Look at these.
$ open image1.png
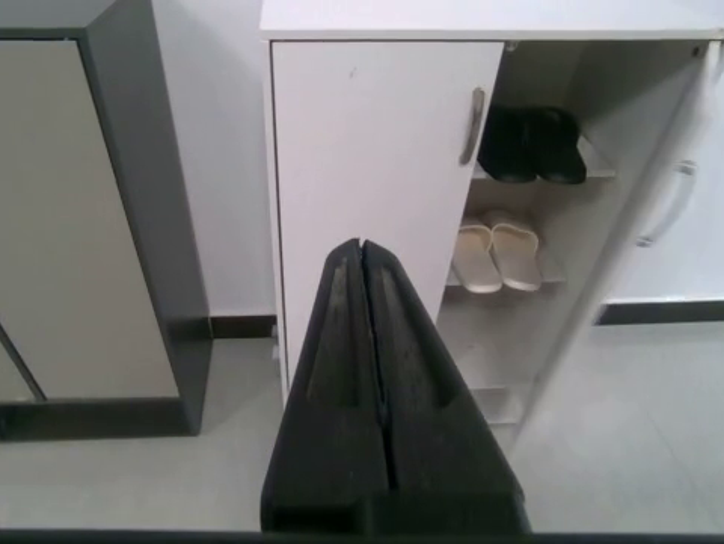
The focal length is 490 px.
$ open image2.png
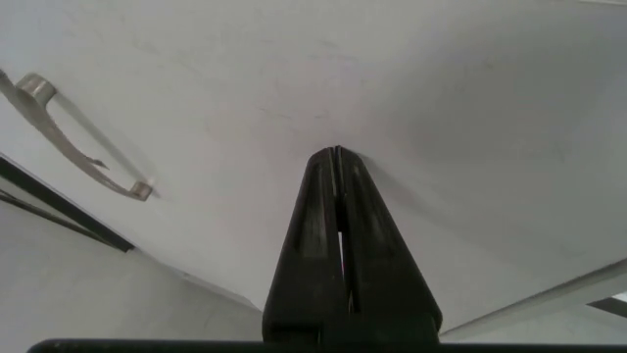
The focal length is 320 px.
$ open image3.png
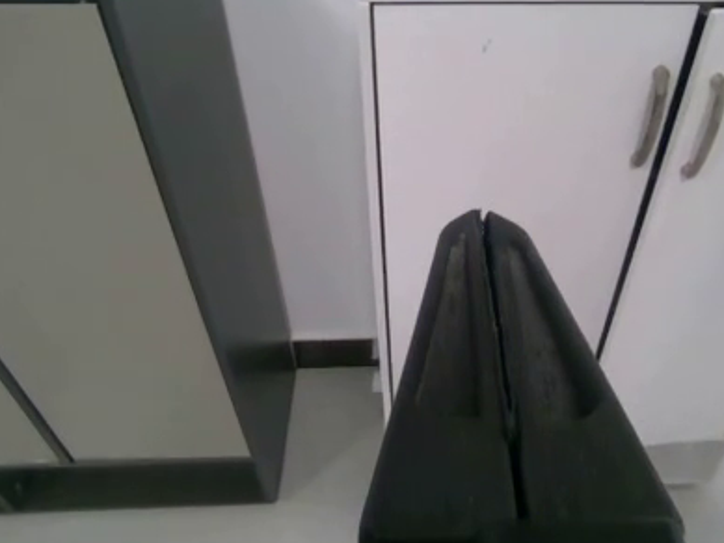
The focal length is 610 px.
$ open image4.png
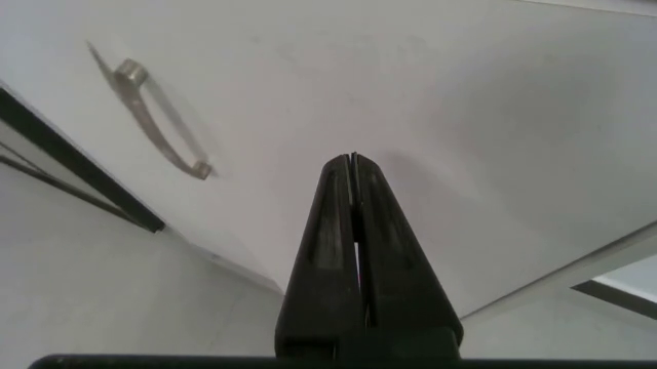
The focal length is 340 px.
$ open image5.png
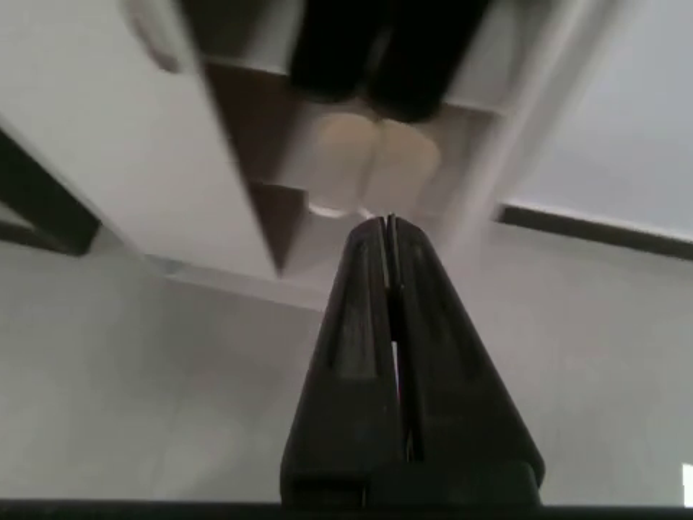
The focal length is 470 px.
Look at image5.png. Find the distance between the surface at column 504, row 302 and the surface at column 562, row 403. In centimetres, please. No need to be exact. Approximately 25 centimeters.
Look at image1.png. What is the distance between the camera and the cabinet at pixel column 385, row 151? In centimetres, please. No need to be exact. Approximately 70 centimeters.
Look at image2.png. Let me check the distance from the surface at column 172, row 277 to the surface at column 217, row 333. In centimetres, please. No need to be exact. Approximately 22 centimeters.
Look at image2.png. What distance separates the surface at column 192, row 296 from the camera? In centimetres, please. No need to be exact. Approximately 92 centimeters.
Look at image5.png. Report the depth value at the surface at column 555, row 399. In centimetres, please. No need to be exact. Approximately 101 centimeters.
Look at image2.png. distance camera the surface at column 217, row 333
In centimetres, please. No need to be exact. Approximately 85 centimeters.
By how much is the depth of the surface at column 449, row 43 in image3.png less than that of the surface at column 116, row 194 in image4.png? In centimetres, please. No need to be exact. 26 centimeters.
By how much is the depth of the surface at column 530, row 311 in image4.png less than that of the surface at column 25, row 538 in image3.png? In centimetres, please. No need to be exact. 17 centimeters.
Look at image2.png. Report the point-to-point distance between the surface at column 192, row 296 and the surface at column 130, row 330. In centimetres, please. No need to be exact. Approximately 18 centimeters.
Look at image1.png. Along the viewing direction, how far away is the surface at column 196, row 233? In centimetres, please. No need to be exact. Approximately 107 centimeters.
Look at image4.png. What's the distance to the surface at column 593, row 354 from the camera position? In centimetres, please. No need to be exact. Approximately 82 centimeters.
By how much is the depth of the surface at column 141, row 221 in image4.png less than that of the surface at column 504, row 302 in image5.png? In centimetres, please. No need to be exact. 17 centimeters.
